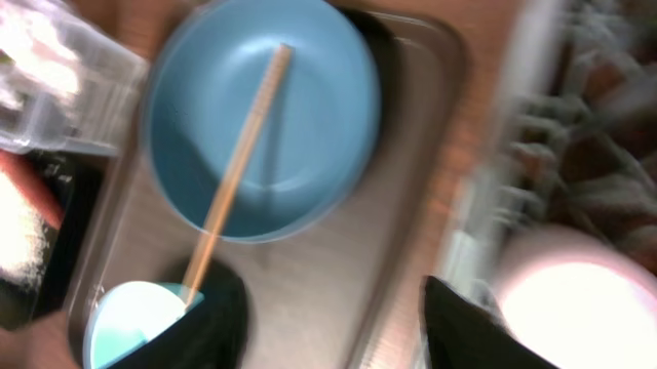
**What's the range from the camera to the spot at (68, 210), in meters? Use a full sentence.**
From the viewpoint of this photo, the spot at (68, 210) is 0.329 meters away.

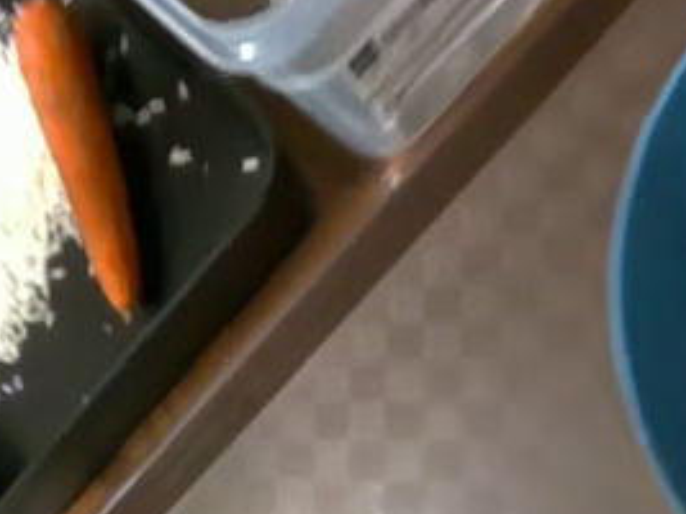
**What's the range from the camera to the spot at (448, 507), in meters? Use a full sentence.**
From the viewpoint of this photo, the spot at (448, 507) is 0.243 meters away.

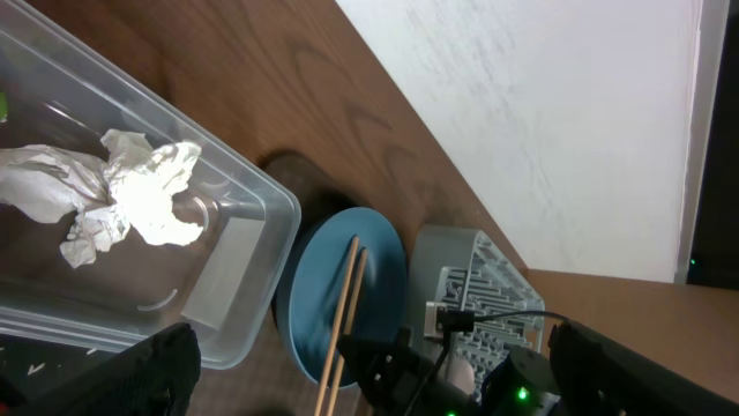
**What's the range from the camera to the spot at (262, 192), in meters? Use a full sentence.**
From the viewpoint of this photo, the spot at (262, 192) is 0.287 meters away.

